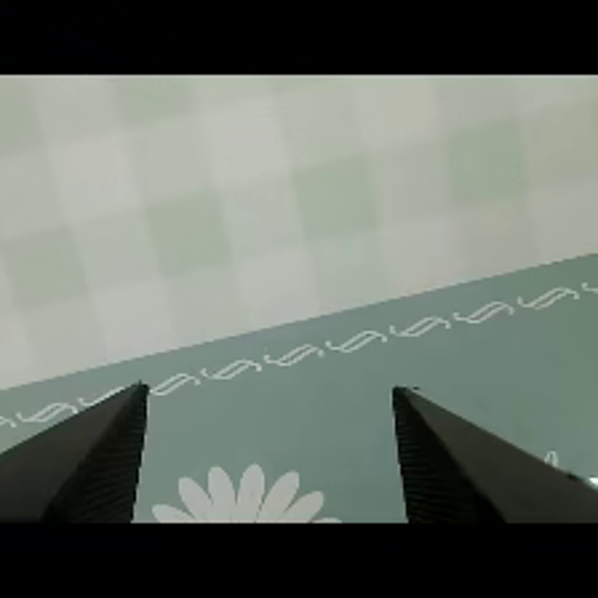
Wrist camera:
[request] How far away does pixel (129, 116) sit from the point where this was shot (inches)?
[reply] Approximately 12.6 in.
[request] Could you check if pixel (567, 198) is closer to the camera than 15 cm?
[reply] No.
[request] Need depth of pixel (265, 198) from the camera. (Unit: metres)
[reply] Approximately 0.330 m.
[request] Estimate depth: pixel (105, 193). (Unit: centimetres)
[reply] Approximately 32.8 cm.
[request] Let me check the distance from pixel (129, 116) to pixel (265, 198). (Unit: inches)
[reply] Approximately 3.1 in.
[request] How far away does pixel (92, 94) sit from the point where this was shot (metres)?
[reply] Approximately 0.319 m.
